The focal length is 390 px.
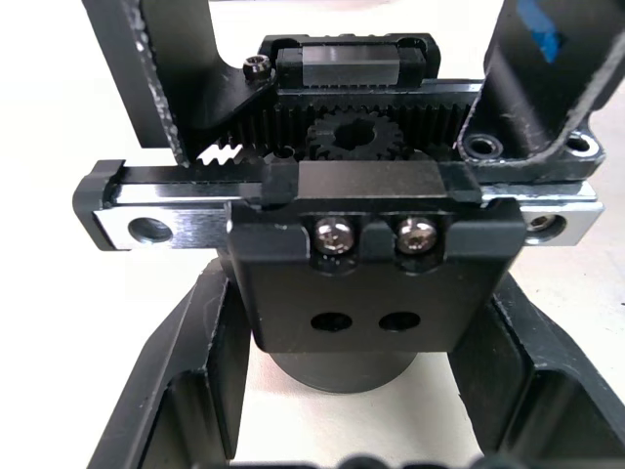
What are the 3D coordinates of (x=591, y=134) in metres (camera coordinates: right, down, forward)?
(0.043, -0.015, 0.057)

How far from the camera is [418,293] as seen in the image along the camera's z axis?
2.29 inches

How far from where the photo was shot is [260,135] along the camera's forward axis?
0.070 m

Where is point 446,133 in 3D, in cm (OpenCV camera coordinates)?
(2.5, -1.8, 7.1)

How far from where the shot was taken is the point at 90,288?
0.123m

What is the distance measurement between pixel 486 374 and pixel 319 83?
0.199 ft

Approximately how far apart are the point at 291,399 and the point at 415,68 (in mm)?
82

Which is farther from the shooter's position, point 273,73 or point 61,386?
point 61,386

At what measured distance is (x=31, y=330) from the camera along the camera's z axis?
0.378ft

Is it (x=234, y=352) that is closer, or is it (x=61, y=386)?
(x=234, y=352)

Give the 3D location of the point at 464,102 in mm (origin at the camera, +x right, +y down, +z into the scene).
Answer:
(27, -23, 67)

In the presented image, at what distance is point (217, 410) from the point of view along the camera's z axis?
64mm

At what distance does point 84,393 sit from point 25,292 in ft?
0.154

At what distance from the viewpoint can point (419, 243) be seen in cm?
5.4

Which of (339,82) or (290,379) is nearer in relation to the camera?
(339,82)

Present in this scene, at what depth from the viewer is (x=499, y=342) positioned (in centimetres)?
6.5

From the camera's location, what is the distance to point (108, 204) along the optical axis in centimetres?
5.6

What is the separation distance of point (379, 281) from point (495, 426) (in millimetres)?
36

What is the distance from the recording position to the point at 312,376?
9.3 centimetres
